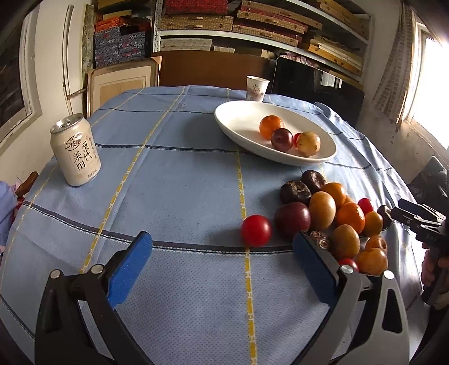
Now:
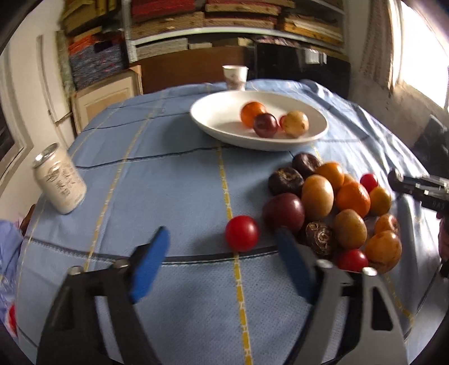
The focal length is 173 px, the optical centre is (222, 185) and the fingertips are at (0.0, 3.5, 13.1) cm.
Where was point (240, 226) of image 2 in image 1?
[257, 224]
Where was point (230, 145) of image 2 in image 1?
[248, 151]
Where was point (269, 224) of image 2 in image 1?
[279, 227]
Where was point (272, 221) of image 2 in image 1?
[282, 225]
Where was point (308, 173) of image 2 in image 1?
[315, 189]
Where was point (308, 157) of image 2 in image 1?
[316, 175]
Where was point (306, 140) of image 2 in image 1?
[316, 160]
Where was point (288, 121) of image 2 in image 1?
[303, 140]
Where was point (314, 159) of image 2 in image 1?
[321, 177]
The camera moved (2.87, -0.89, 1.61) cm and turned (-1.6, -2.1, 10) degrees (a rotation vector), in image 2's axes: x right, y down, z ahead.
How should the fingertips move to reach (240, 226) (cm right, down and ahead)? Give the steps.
Same point in image 1: (257, 224)
Lens distortion: small
Corrected for the turn = (257, 224) rotated by (1.6, 2.1, -10) degrees = (269, 212)
Parallax in x = 269 - 240 = 29 px
Pixels from centre = 269 - 222 = 47 px
Depth = (focal length · move right - pixels from centre · move ahead) / parallax = (173 · 2.87 - 47 · 1.61) / 29 = (496.51 - 75.67) / 29 = 420.84 / 29 = 14.5 cm
Right of the camera = (x - centre x) · depth / focal length = (240 - 222) · 14.5 / 173 = 1.5 cm
Down from the camera = (y - centre y) · depth / focal length = (226 - 185) · 14.5 / 173 = 3.4 cm
From the fingertips = (right, down, depth) - fingertips = (1.5, 3.4, 14.5) - (0.0, 3.5, 13.1) = (1.5, -0.1, 1.4) cm
Between the fingers? maybe
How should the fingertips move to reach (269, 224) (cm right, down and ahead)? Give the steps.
Same point in image 1: (279, 227)
Lens distortion: too large to triangulate
Estimated depth ≈ 14.7 cm
Right of the camera ≈ 4.2 cm
Down from the camera ≈ 3.5 cm
From the fingertips = (right, down, depth) - fingertips = (4.2, 3.5, 14.7) - (0.0, 3.5, 13.1) = (4.2, 0.0, 1.6) cm
Between the fingers? no
